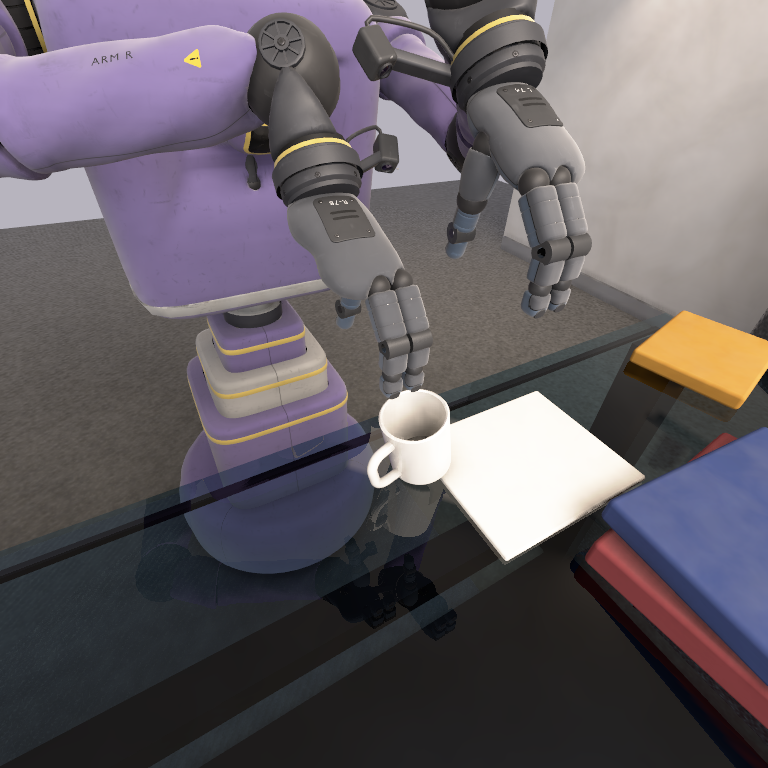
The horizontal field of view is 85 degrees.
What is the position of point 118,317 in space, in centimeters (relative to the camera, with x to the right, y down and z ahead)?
(-136.5, -34.2, 214.2)

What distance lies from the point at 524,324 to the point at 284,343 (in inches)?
65.60

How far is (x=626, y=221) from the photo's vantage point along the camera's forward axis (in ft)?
7.457

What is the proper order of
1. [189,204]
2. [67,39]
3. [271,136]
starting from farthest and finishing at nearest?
[189,204] → [67,39] → [271,136]

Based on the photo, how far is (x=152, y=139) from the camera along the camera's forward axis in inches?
11.42

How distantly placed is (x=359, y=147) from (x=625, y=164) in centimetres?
217.9

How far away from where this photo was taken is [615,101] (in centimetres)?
215.0

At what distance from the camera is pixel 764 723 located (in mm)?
314

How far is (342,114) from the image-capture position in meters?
0.602

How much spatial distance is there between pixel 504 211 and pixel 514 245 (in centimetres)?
106.0

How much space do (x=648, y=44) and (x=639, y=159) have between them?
48.3 cm

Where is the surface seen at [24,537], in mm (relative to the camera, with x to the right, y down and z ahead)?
(-1031, 440, 1195)

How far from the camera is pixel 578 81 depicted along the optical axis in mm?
2284

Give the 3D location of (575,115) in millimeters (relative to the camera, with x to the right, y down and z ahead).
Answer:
(1081, -1516, 2352)

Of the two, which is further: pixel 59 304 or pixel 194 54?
pixel 59 304

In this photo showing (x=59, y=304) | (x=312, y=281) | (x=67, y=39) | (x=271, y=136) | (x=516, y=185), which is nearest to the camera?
(x=516, y=185)

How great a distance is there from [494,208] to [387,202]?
1003 millimetres

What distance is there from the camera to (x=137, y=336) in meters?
2.014

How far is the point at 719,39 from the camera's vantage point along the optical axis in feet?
5.686

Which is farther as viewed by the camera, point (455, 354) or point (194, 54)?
point (455, 354)

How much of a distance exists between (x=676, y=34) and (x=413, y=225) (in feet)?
6.295

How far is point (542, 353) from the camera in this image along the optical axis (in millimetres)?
2035

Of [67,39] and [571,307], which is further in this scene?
[571,307]
